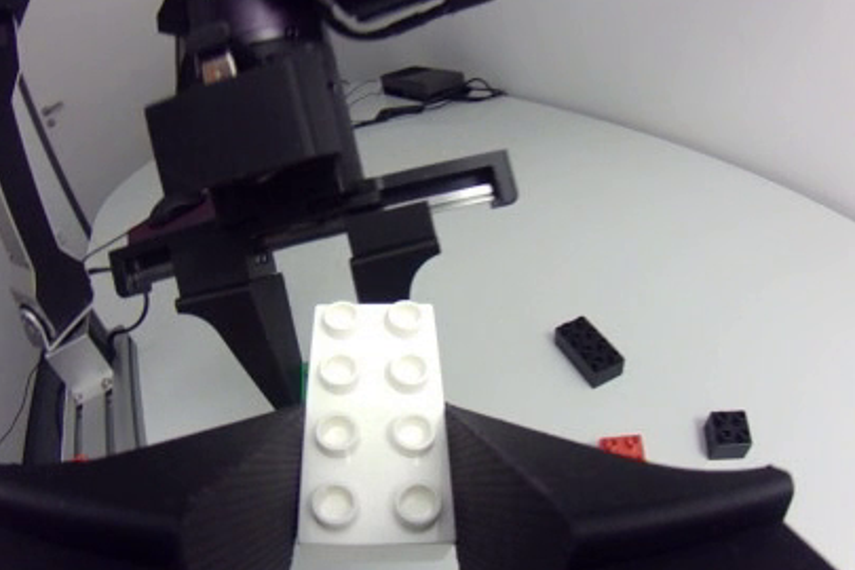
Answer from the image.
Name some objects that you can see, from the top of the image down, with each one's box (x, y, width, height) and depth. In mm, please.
1. black toy brick: [555, 317, 70, 69]; 359 mm
2. black toy brick: [705, 412, 47, 48]; 266 mm
3. red toy brick: [597, 435, 47, 27]; 285 mm

